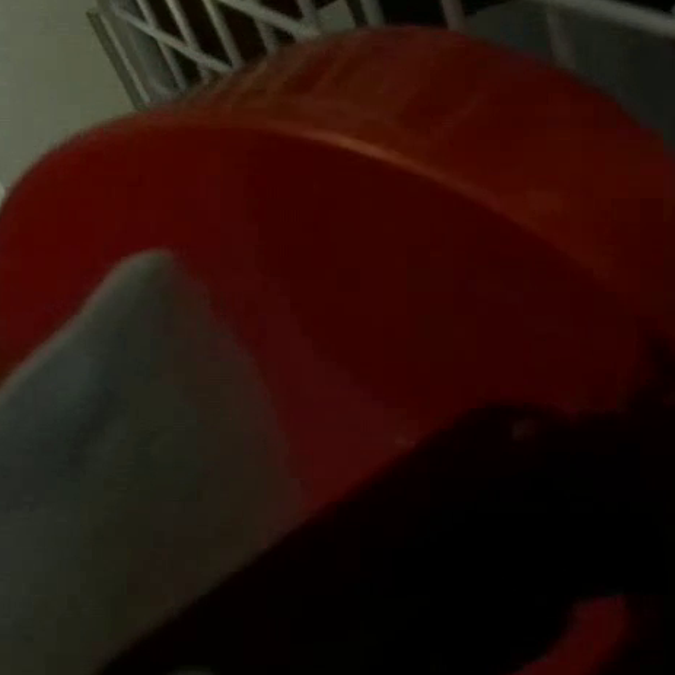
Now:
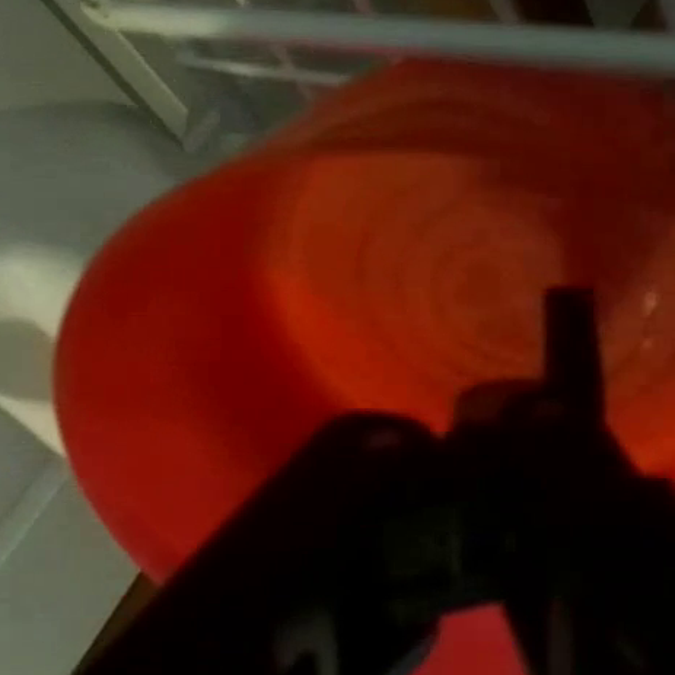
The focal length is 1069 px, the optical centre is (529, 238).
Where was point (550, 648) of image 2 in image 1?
on the gripper
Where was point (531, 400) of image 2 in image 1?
on the gripper
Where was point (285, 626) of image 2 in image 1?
on the gripper
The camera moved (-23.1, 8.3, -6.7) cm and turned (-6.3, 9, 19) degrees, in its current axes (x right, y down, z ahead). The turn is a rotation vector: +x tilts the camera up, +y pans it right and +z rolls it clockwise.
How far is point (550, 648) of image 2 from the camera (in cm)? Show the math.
Match in image 1: it moves with the camera, so can't triangulate
Depth ~ 10.6 cm
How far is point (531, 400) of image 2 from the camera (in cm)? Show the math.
Match in image 1: it moves with the camera, so can't triangulate
Depth ~ 12.5 cm
